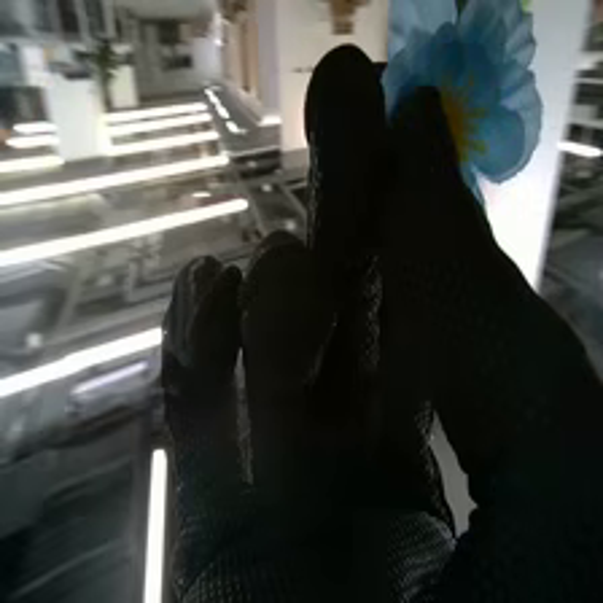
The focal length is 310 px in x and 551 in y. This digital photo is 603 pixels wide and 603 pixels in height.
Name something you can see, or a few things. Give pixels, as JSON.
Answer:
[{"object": "blue flower", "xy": [491, 87]}]

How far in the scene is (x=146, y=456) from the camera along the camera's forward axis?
295.7 cm

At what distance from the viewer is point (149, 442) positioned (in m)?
3.033
